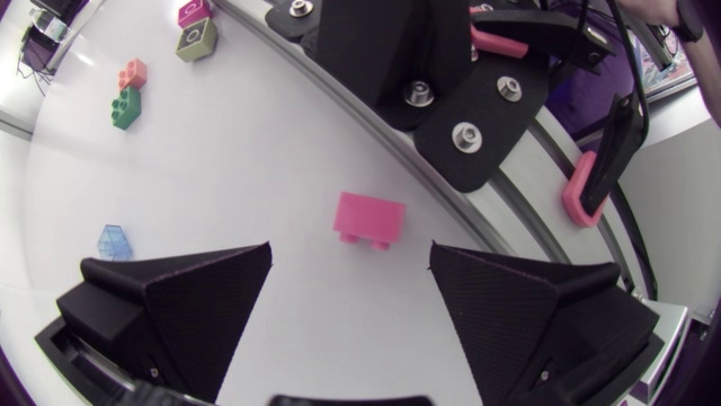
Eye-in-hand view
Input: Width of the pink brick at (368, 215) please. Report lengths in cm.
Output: Approx. 2.0 cm
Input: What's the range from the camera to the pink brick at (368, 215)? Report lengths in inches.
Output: Approx. 4.7 in
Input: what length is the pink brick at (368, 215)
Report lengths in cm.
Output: Approx. 3.2 cm
